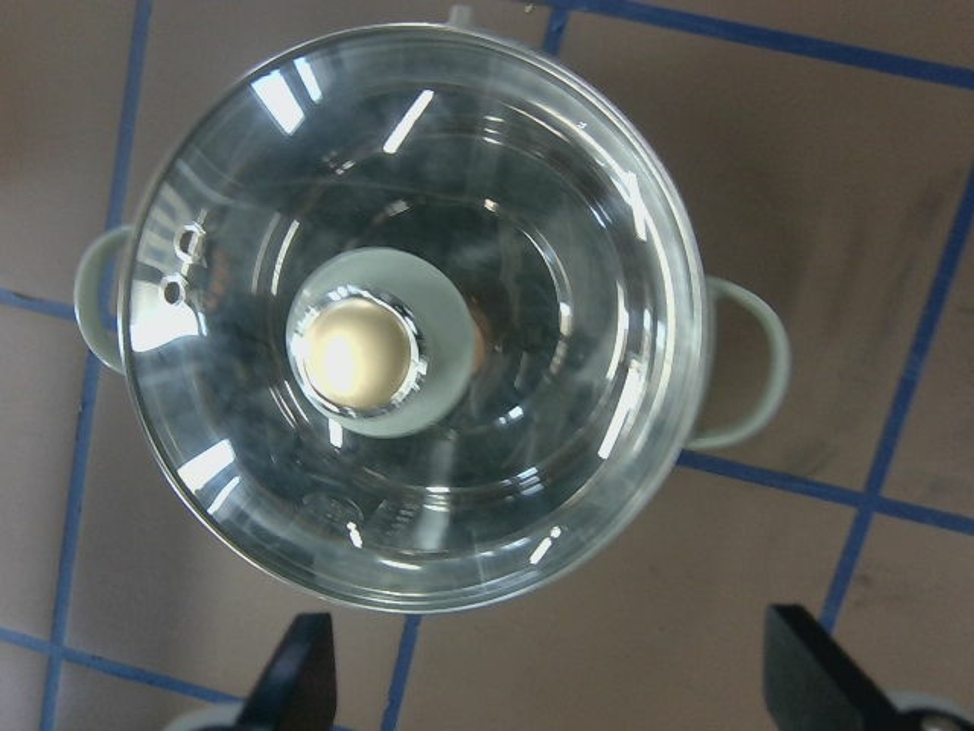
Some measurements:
Is the width of the lid above 4 in? yes
Can you tell how far the lid is from the camera? [inches] That's 9.4 in.
